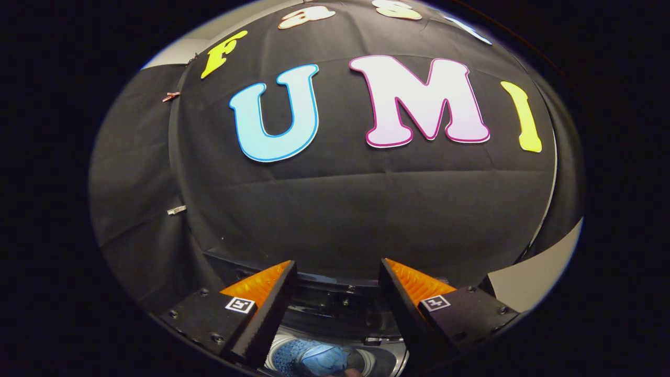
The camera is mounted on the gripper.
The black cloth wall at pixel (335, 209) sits 0.479 m from the camera.
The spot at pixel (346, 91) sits 0.365 m from the camera.
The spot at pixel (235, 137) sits 0.472 m from the camera.
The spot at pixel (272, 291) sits 0.089 m from the camera.
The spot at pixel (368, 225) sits 0.472 m from the camera.
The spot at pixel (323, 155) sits 0.438 m from the camera.
